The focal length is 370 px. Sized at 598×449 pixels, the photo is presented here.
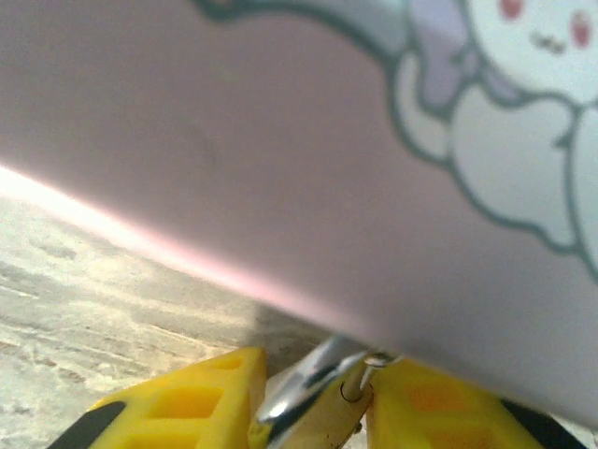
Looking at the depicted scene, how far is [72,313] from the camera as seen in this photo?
0.080 metres

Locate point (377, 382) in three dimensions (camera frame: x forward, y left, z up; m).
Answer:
(0.071, -0.014, -0.030)

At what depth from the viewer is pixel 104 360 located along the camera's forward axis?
0.270 feet

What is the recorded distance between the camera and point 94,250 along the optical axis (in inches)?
3.17

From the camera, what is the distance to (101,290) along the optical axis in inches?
3.21

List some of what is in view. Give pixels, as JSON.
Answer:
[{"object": "padlock", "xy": [323, 413]}]

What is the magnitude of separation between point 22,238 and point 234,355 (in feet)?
0.168

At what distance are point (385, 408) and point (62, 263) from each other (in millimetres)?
72

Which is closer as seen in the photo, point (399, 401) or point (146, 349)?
point (399, 401)

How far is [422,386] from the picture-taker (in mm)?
70

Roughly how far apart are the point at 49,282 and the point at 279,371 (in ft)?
0.191

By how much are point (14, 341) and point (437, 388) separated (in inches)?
3.41

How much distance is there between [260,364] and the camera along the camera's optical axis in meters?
0.079

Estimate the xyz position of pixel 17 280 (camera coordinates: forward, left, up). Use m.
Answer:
(0.076, 0.060, -0.012)

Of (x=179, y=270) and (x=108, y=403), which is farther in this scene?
(x=179, y=270)

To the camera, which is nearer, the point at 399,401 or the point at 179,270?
the point at 399,401

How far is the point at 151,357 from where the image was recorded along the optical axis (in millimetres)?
86

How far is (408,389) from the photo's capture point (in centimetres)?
6.9
